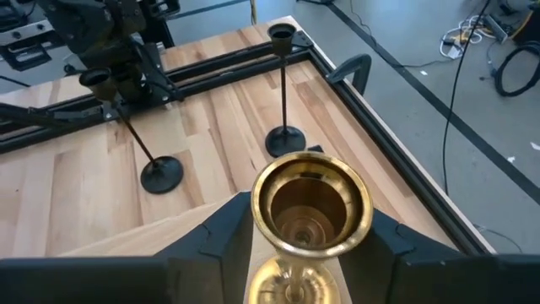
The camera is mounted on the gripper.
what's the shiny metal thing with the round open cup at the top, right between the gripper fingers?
a gold candlestick holder
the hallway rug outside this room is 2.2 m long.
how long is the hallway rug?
2.2 m
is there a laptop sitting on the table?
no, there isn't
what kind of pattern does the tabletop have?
it has a patchwork of wood strips in lighter and darker shades.
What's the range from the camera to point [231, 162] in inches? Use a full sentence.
From the lens, point [231, 162] is about 17.9 inches away.
